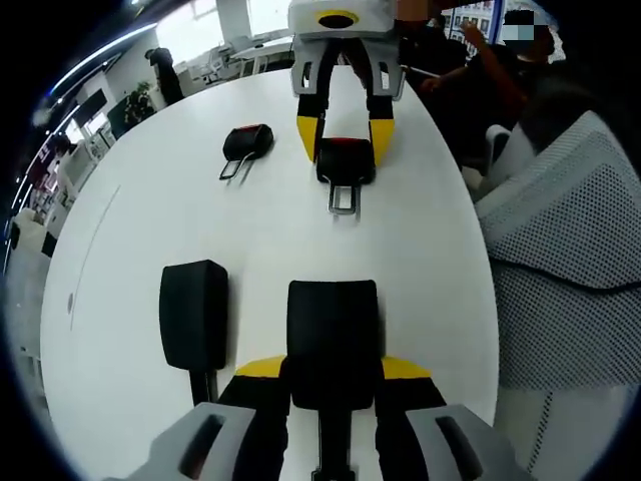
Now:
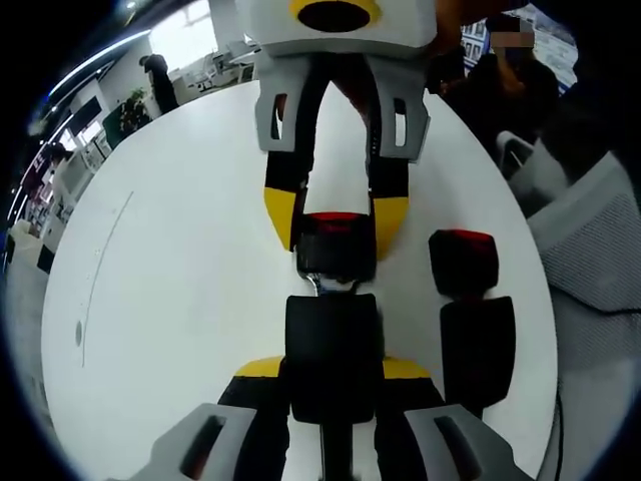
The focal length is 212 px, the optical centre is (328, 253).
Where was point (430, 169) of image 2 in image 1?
hidden
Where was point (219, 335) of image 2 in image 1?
[147, 292]
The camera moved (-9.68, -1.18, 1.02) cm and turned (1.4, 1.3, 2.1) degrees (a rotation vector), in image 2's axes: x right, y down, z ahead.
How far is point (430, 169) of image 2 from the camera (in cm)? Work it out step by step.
In image 1: hidden, so can't triangulate
Estimated depth ~ 20.0 cm
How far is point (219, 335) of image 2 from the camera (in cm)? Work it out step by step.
In image 1: (147, 292)
Lens distortion: too large to triangulate
Estimated depth ~ 13.1 cm
